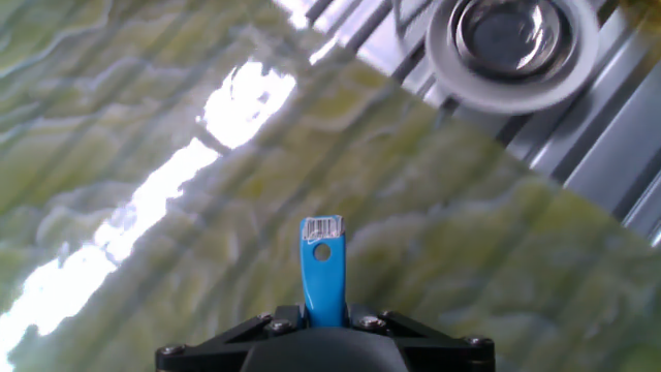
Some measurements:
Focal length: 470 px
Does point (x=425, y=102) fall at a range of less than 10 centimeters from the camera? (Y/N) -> N.
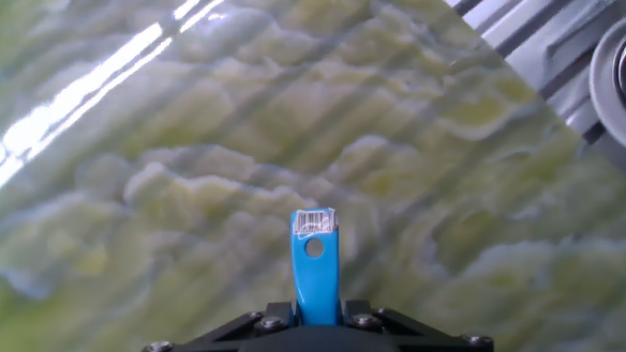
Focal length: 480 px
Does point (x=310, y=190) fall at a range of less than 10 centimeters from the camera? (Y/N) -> N.
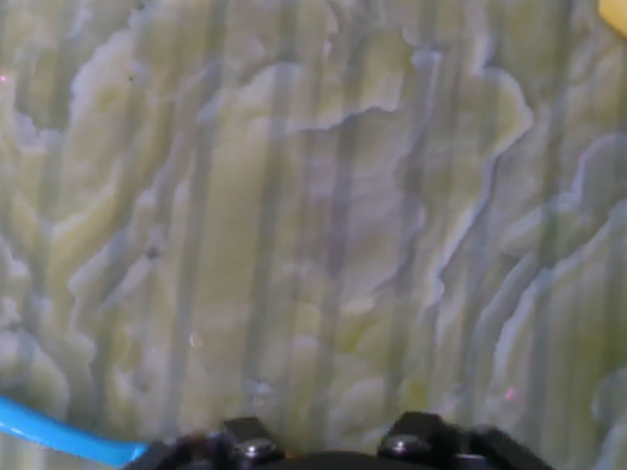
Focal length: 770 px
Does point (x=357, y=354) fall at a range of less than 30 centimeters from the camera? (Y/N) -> N.
